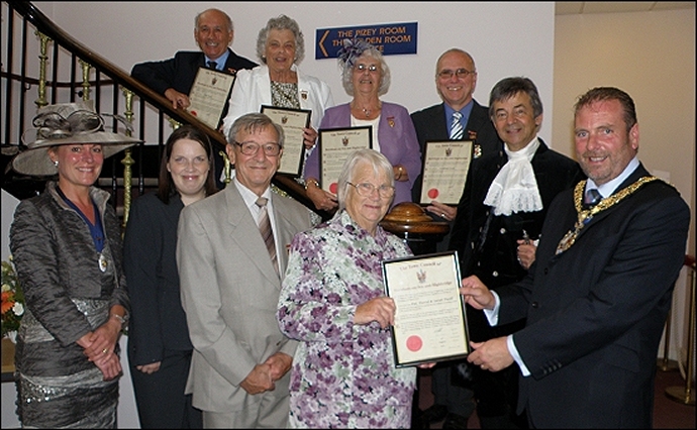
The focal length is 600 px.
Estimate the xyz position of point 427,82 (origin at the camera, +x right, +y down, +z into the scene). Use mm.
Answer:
(627, -1050, 4781)

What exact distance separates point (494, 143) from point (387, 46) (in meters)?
1.47

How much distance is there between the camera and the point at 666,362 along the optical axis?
5.38 metres

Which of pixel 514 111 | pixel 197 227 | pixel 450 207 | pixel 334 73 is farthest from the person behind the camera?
pixel 334 73

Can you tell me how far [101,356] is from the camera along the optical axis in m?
2.45

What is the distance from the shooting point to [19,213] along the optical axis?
2428mm

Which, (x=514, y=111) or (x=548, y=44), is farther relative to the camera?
(x=548, y=44)

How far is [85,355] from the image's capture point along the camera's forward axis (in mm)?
2463

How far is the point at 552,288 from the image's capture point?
208 centimetres

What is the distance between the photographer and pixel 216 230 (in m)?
2.27

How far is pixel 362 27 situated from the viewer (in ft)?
14.1

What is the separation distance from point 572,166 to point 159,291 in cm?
191

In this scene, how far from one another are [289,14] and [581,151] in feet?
9.92

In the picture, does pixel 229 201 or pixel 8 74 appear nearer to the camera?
pixel 229 201

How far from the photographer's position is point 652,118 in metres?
5.68

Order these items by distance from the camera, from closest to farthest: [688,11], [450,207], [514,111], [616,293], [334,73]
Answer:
1. [616,293]
2. [514,111]
3. [450,207]
4. [334,73]
5. [688,11]

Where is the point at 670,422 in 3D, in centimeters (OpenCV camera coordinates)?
(216, 139, 405)

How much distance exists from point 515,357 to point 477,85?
128 inches

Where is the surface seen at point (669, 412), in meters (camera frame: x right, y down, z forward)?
(2.29, 1.41, 4.31)

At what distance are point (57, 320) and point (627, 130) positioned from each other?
7.27 feet

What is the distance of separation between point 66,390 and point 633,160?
2320 millimetres

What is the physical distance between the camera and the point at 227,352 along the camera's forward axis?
2.18 metres

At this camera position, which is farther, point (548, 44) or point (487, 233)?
point (548, 44)
